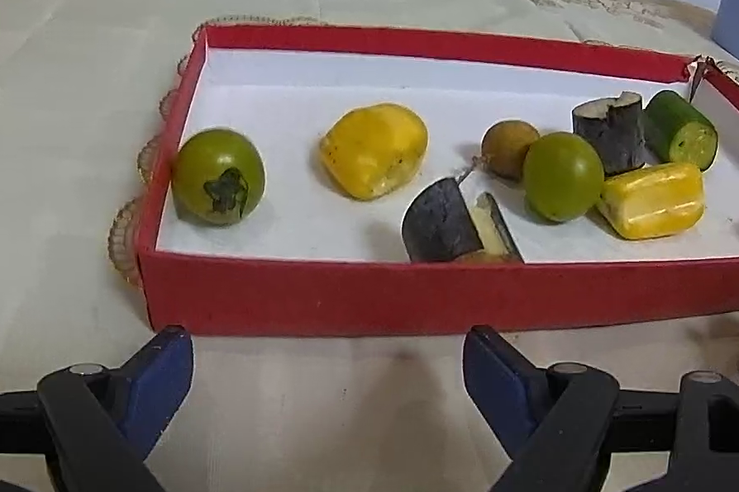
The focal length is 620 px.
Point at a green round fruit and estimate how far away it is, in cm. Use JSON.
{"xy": [217, 167], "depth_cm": 21.0}
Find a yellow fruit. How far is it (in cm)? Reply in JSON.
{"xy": [374, 149], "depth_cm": 24.3}
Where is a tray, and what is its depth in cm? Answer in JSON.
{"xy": [318, 264], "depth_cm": 16.8}
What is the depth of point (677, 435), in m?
0.072
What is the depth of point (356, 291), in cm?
17.4
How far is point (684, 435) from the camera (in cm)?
7.2
